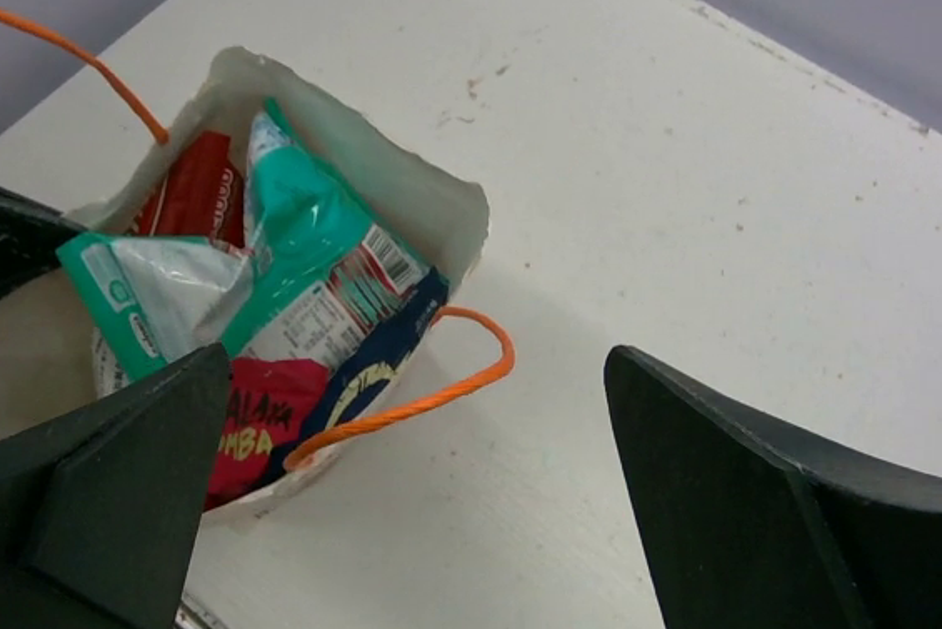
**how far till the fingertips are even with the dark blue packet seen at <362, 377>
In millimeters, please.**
Around 83 mm.

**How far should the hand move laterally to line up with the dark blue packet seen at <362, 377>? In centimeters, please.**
Left: 2.7 cm.

